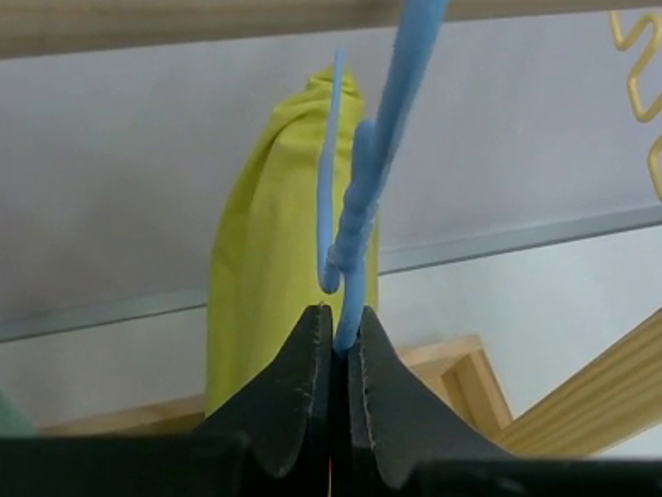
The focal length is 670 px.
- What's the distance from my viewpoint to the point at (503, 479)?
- About 3.2 centimetres.
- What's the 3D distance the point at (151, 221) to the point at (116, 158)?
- About 8.7 centimetres.
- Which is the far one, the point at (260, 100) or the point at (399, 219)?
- The point at (399, 219).
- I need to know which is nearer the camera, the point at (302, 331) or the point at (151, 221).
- The point at (302, 331).
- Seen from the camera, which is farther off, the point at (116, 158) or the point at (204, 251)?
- The point at (204, 251).
